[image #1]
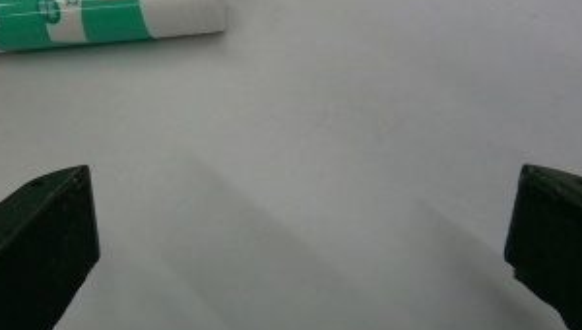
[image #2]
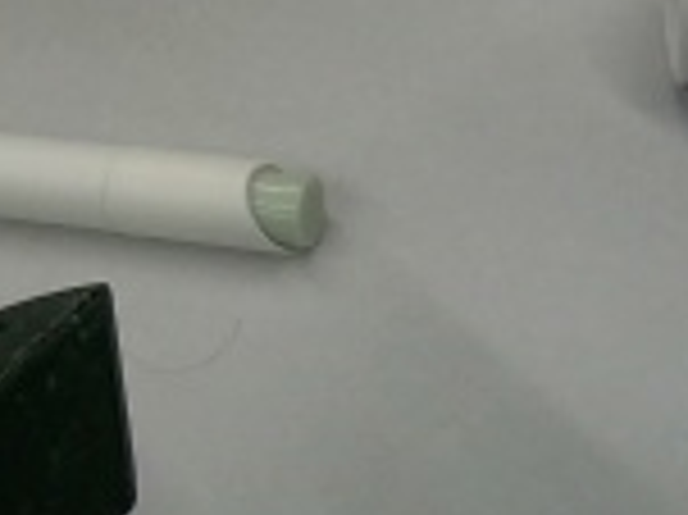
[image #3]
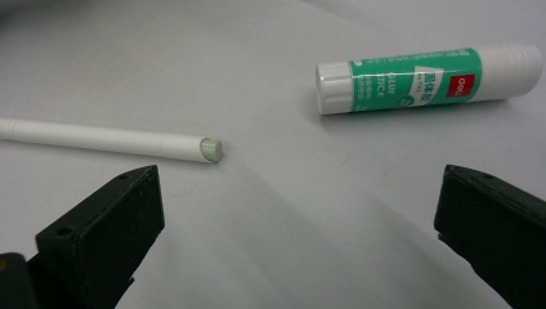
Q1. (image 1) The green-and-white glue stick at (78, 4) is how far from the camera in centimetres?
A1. 13.0

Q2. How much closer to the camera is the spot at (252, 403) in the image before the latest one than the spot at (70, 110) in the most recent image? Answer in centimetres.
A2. 3.7

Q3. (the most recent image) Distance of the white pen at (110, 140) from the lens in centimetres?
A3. 14.3

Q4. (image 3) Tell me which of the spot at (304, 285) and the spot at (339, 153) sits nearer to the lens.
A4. spot at (304, 285)

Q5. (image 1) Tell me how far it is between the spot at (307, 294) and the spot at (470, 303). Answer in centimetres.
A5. 4.0

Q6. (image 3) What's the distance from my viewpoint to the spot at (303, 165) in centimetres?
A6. 13.5

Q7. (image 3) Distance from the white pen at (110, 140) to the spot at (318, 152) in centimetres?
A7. 10.6

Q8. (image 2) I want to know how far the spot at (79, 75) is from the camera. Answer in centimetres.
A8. 16.9

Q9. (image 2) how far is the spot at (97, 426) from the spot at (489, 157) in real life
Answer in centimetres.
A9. 7.5

